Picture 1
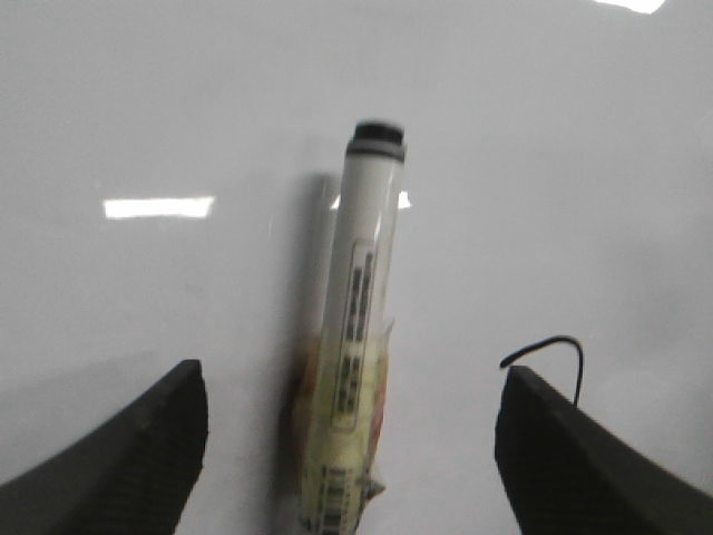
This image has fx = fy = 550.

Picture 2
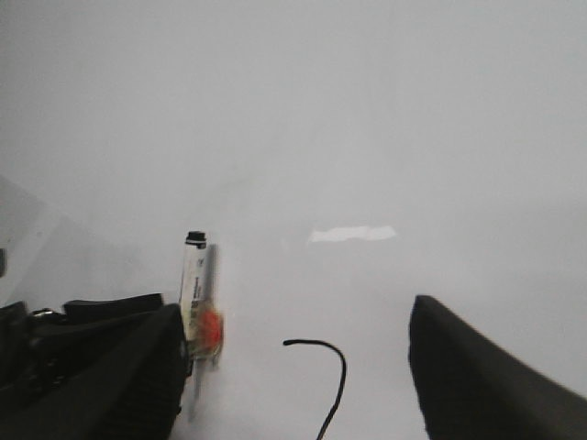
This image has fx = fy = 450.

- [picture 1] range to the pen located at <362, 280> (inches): 5.0
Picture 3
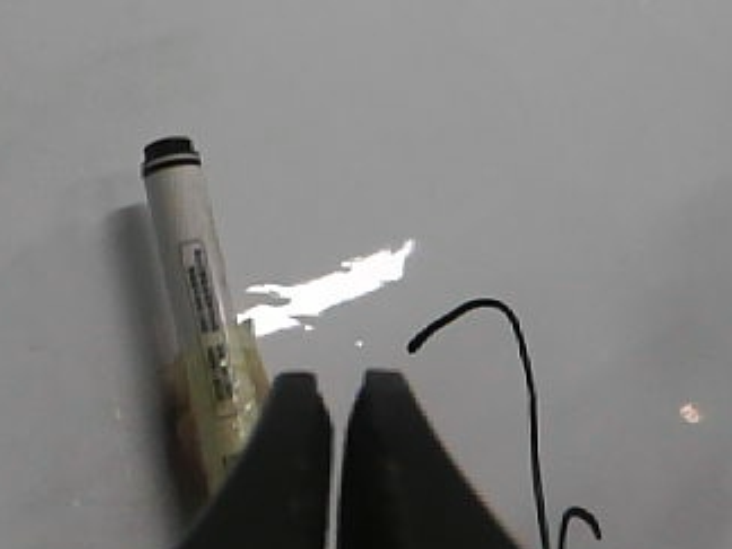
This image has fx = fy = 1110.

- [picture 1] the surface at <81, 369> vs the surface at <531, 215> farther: surface at <531, 215>
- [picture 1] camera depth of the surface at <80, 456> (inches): 3.0
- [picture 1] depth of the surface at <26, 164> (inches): 4.4
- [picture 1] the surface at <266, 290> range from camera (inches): 5.6
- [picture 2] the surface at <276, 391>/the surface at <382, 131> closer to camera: surface at <382, 131>
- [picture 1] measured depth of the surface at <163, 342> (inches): 5.1
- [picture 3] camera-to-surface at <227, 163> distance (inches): 12.4
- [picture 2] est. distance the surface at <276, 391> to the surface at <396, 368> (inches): 3.9
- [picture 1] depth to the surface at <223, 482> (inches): 5.5
